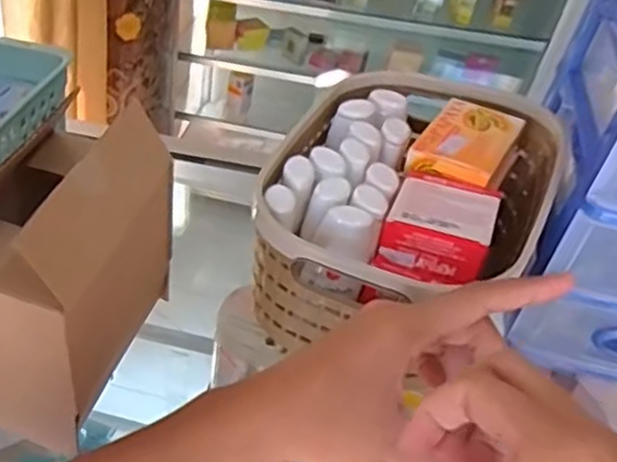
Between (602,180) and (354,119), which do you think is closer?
(602,180)

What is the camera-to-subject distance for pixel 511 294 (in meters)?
0.313

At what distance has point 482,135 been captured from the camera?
1.567ft

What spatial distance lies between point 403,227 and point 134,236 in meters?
0.160

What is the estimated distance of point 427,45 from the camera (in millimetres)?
1835

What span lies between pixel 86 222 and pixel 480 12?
5.265ft

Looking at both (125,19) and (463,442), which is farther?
(125,19)

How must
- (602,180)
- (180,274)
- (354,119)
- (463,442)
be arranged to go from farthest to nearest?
(180,274) → (354,119) → (602,180) → (463,442)

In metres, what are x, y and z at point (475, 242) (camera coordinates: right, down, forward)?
(0.090, 0.008, 0.413)

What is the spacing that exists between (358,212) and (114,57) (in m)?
1.221

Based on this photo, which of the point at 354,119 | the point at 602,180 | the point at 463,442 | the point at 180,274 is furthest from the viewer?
the point at 180,274

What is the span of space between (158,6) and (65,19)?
14.73 inches

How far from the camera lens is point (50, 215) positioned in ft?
0.950

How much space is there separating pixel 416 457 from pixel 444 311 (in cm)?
7.1

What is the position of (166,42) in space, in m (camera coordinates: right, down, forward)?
(-0.342, -0.444, 1.617)

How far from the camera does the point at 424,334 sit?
303 millimetres

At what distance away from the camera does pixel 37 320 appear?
0.360 m

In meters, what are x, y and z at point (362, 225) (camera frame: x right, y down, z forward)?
(0.029, -0.002, 0.415)

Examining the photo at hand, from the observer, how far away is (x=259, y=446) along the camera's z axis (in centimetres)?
29.9

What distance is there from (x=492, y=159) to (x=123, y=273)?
0.798 ft

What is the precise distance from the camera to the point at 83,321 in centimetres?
30.8

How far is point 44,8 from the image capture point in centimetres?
113.8
